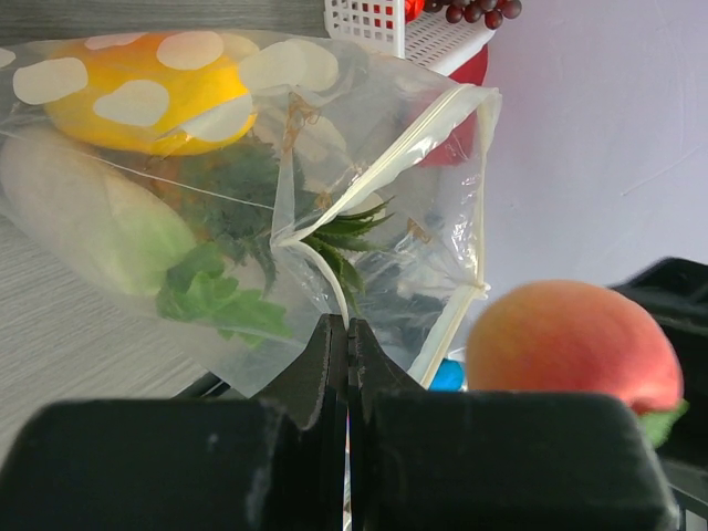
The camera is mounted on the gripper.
[INFO] camera depth of the point at (126, 242): 17.2 cm
[INFO] estimated depth of the point at (339, 363): 9.7 cm
[INFO] range to the point at (242, 287): 16.3 cm
[INFO] the point at (590, 73) camera depth: 67.8 cm
[INFO] the point at (667, 514) distance from lens: 2.9 cm
